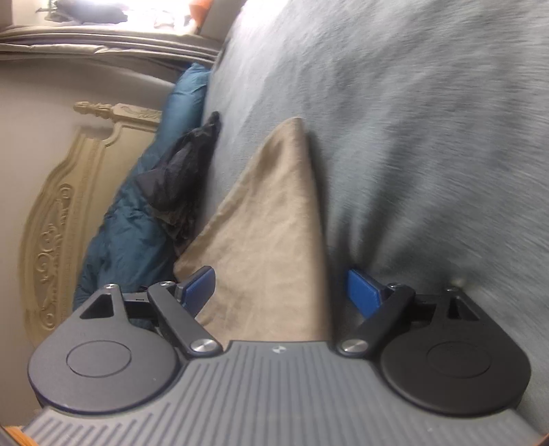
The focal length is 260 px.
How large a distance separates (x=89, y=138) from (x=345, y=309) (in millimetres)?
1597

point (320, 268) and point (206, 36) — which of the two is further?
point (206, 36)

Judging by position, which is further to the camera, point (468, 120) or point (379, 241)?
point (379, 241)

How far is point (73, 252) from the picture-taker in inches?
35.51

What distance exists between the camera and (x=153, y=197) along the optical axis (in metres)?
0.54

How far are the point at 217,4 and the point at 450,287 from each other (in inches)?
67.28

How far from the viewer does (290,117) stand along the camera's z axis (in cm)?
22.1

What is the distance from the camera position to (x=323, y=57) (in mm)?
183

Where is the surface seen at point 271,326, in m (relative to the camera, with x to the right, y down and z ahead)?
(-0.006, 0.079, 0.178)

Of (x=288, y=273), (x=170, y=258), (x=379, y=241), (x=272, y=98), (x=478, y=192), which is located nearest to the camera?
(x=478, y=192)

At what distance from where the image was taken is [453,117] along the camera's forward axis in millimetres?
84

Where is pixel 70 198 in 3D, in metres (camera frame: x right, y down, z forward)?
(-1.053, -0.109, 0.979)

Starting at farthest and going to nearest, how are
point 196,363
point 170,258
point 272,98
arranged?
point 170,258 > point 272,98 > point 196,363

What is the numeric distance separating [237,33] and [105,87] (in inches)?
50.52

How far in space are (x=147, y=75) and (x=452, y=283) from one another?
193.5cm

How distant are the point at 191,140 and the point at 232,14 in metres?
1.23

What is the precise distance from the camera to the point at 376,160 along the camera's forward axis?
0.408ft

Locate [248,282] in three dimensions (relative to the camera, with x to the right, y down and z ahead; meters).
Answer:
(-0.028, 0.058, 0.229)

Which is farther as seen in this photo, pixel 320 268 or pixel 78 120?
pixel 78 120

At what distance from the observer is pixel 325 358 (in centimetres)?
5.3

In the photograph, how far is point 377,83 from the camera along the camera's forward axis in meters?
0.13

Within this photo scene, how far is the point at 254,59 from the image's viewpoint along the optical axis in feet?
1.26

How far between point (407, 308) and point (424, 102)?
3.62 inches
